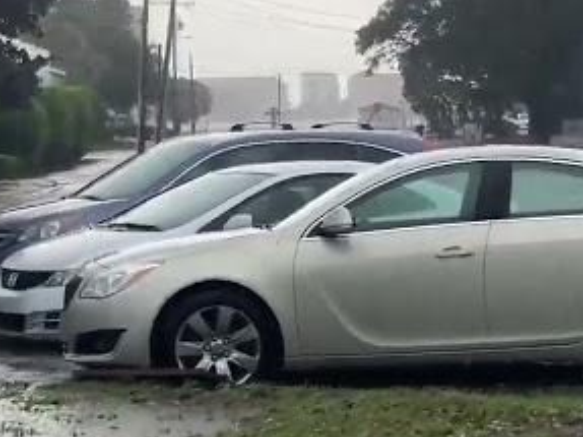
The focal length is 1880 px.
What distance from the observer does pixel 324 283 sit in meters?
11.3

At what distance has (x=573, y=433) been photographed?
9.15 metres

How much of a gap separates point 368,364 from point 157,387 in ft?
4.27

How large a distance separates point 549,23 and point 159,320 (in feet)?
135

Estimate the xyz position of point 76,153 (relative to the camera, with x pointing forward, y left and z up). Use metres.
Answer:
(64.82, 7.40, 2.24)

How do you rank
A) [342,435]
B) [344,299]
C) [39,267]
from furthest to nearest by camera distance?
[39,267], [344,299], [342,435]

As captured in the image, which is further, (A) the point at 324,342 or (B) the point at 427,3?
(B) the point at 427,3

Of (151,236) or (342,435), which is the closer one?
(342,435)

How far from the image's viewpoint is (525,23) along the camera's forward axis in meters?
51.8

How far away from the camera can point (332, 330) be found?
11282mm

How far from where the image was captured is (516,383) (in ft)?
38.0

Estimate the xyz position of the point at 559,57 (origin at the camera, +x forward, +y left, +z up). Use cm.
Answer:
(5355, -769, 460)

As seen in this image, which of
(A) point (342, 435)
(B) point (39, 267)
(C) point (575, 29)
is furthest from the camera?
(C) point (575, 29)

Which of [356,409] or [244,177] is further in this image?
[244,177]

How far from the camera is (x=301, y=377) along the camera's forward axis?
38.4 feet

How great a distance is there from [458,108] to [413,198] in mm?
46657

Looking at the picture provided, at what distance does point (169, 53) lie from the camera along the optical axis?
75926mm

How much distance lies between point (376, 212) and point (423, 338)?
82 cm

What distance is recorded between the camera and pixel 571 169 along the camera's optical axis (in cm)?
1155

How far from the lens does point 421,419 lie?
9.62m

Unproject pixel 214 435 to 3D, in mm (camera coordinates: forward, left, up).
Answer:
(9605, 391, -1104)

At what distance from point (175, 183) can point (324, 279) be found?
4139 mm

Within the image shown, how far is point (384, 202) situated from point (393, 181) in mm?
134
